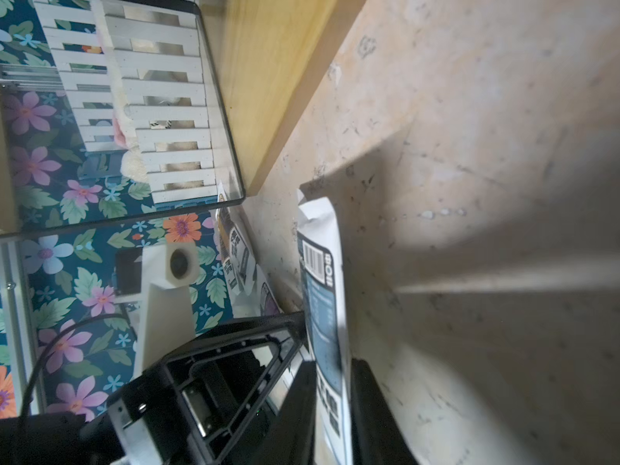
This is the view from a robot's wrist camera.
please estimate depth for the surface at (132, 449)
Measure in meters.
roughly 0.155 meters
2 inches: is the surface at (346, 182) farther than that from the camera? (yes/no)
yes
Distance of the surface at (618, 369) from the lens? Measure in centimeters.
roughly 4.8 centimeters
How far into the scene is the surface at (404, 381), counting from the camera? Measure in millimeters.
roughly 108 millimeters
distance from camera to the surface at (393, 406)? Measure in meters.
roughly 0.119 meters
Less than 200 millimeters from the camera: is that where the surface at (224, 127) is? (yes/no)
no
